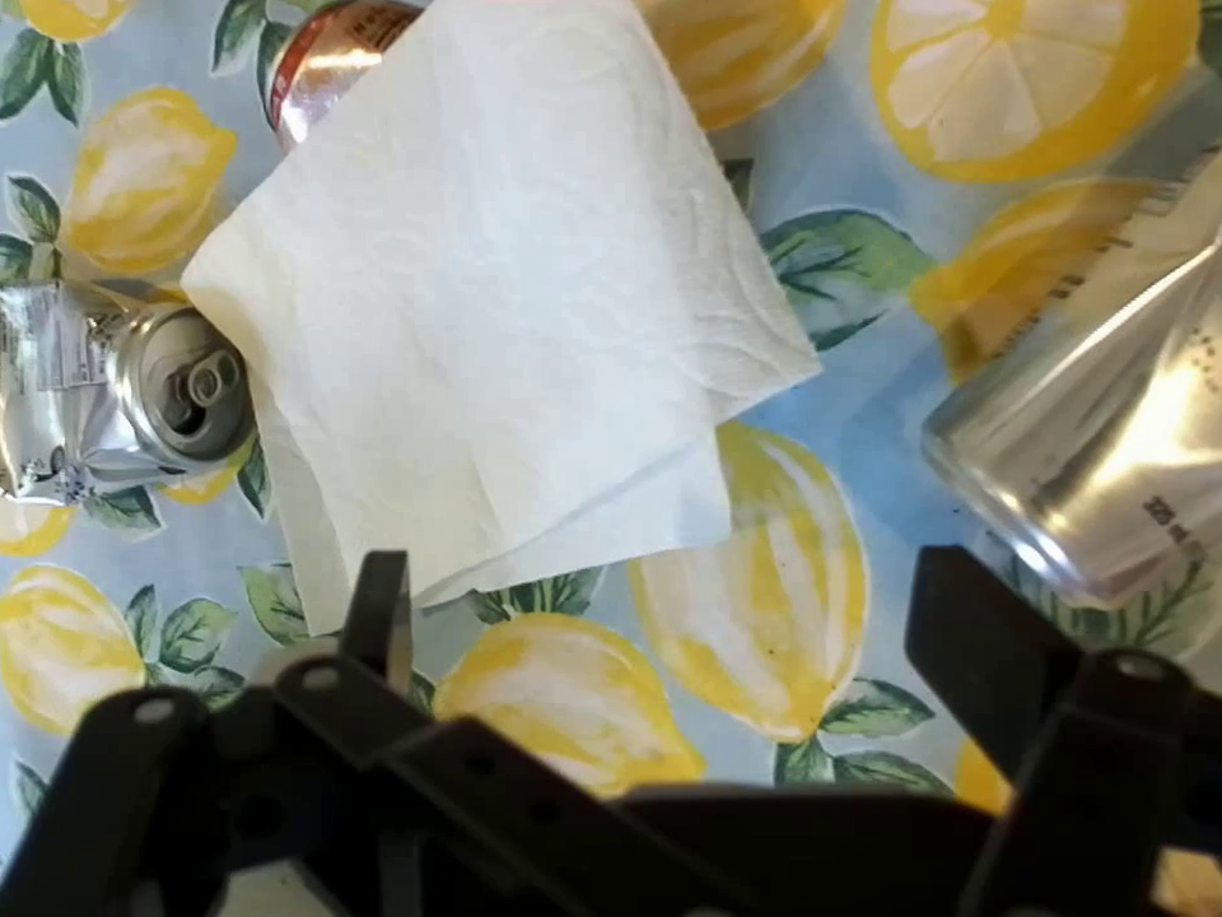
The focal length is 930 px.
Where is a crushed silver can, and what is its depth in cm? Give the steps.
Pixel: (63, 386)
Endpoints: (49, 283), (71, 503)
Size in the image = sqrt((71 - 49)^2 + (503 - 283)^2) = 221 px
Actual size ≈ 8.1 cm
Depth = focal length * actual size / size in the image = 930 * 8.1 / 221 = 34.1 cm
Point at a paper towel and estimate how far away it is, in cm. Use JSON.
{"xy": [493, 297], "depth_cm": 24.6}
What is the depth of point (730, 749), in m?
0.273
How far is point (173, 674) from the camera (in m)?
0.366
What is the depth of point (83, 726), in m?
0.104
